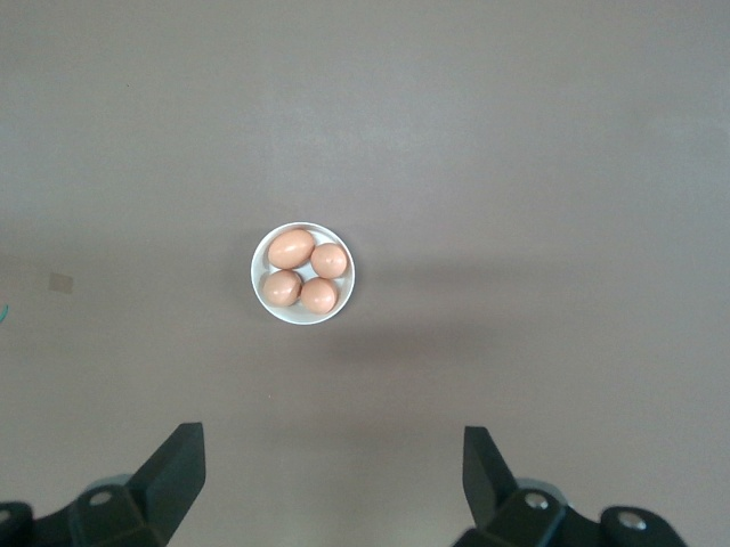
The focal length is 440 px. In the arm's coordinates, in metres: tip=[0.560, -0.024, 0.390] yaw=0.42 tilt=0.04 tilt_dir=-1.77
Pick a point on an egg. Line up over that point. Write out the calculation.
Egg: at (292, 247)
Going straight down, the gripper lands at: (363, 275)
Offset right in the image ≈ -0.080 m
Offset up in the image ≈ 0.039 m
Image right, in the arm's axes = (cos(yaw), sin(yaw)) = (cos(0.42), sin(0.42)) = (0.913, 0.408)
Image up, in the arm's axes = (-sin(yaw), cos(yaw)) = (-0.408, 0.913)
Move = offset right · image right + offset up · image up = -0.080 · (0.913, 0.408) + 0.039 · (-0.408, 0.913) = (-0.089, 0.003) m
Goal = tip + move = (0.560, -0.024) + (-0.089, 0.003) = (0.471, -0.021) m
Distance to move = √((-0.089)² + 0.003²) = 0.089 m
Lined up to begin with (within 0.02 m)? 0.089 ≥ 0.02, so no
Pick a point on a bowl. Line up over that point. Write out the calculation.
Bowl: at (294, 313)
Going straight down, the gripper lands at: (363, 275)
Offset right in the image ≈ -0.080 m
Offset up in the image ≈ -0.040 m
Image right, in the arm's axes = (cos(yaw), sin(yaw)) = (cos(0.42), sin(0.42)) = (0.913, 0.408)
Image up, in the arm's axes = (-sin(yaw), cos(yaw)) = (-0.408, 0.913)
Move = offset right · image right + offset up · image up = -0.080 · (0.913, 0.408) + (-0.040) · (-0.408, 0.913) = (-0.057, -0.069) m
Goal = tip + move = (0.560, -0.024) + (-0.057, -0.069) = (0.503, -0.093) m
Distance to move = √((-0.057)² + (-0.069)²) = 0.089 m
Lined up to begin with (within 0.02 m)? 0.089 ≥ 0.02, so no
